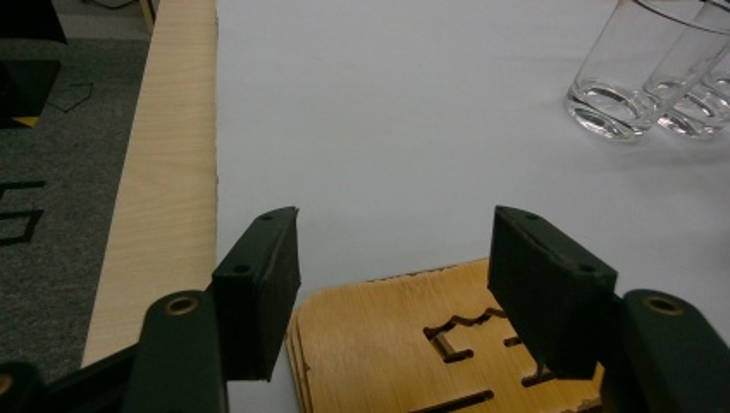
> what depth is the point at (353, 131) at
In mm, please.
240mm
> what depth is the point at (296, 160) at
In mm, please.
216mm
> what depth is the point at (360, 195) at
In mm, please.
207mm
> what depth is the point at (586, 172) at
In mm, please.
247mm
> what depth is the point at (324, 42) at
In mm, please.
311mm
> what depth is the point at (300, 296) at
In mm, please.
164mm
